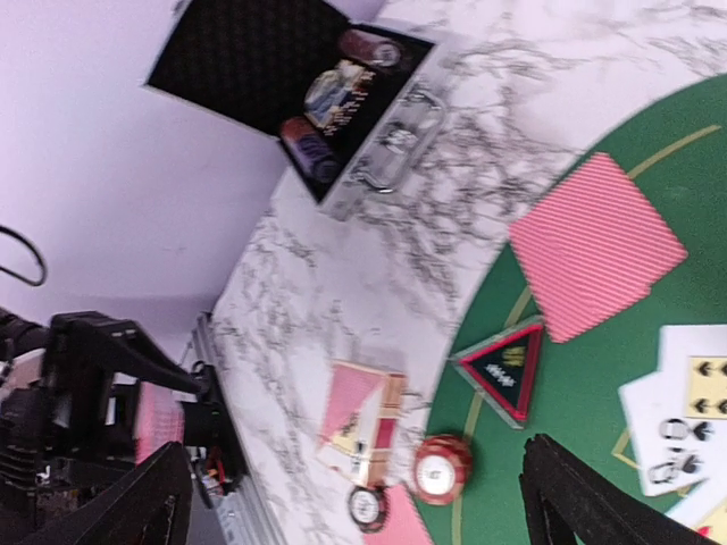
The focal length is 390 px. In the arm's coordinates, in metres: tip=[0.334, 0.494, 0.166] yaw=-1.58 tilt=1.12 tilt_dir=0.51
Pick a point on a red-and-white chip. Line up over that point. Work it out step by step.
Red-and-white chip: pixel (443, 462)
Spot straight below the gripper: (552, 437)
Gap right in the image ≈ -0.067 m
Gap up in the image ≈ -0.009 m
Image right, in the arm's axes = (cos(yaw), sin(yaw)) = (cos(-1.58), sin(-1.58)) = (-0.009, -1.000)
Image up, in the arm's axes = (-sin(yaw), cos(yaw)) = (1.000, -0.009)
Move = gap right * image right + gap up * image up = -0.067 * (-0.009, -1.000) + (-0.009) * (1.000, -0.009) = (-0.008, 0.067) m
Goal = tip + move = (0.334, 0.494) + (-0.008, 0.067) = (0.326, 0.561) m
Distance to move = sqrt((-0.008)^2 + 0.067^2) = 0.067 m
Lined up before moving (within 0.02 m)? 0.067 >= 0.02, so no
